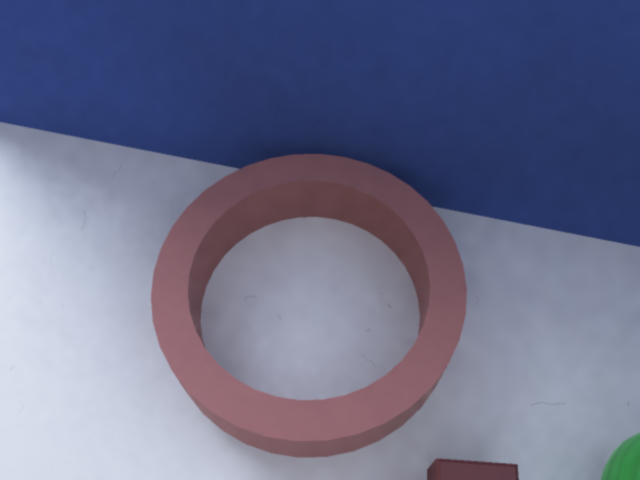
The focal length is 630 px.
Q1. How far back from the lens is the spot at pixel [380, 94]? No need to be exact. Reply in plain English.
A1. I'd estimate 20 centimeters.

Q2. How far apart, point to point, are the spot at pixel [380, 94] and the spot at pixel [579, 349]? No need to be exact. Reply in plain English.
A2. It comes to 11 centimeters.

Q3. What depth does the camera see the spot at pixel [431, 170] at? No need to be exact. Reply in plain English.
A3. I'd estimate 22 centimeters.

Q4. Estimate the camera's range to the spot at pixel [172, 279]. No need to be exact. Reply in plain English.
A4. About 20 centimeters from the camera.

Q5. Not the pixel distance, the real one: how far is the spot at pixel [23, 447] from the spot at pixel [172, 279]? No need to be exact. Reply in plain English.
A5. 7 centimeters or so.

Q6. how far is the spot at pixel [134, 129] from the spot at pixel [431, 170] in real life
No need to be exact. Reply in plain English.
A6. Straight line: 11 centimeters.

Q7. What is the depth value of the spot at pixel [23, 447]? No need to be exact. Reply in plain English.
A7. Approximately 20 centimeters.

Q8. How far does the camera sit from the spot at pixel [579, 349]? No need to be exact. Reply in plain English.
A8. Roughly 21 centimeters.

